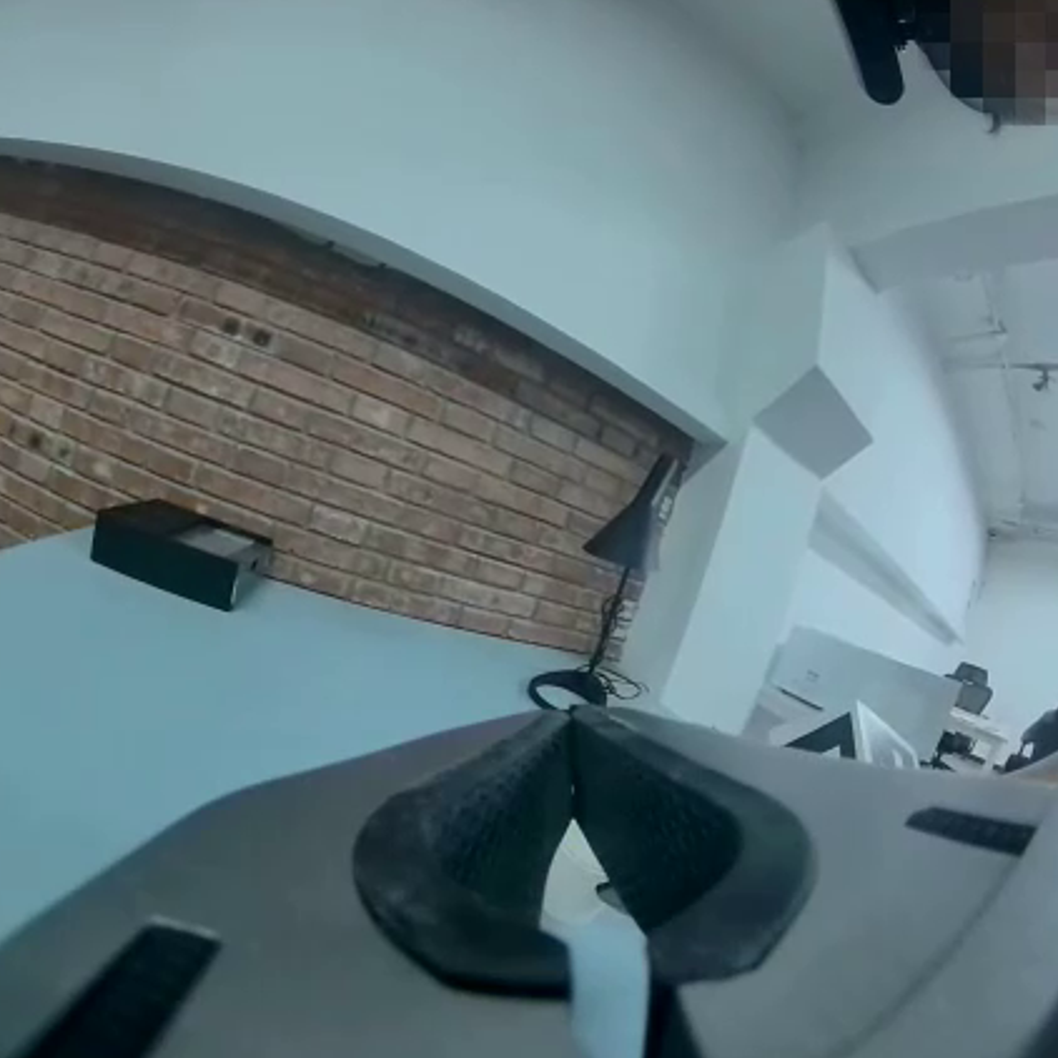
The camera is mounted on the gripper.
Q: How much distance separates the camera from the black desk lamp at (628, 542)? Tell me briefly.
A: Maybe 65.0 cm.
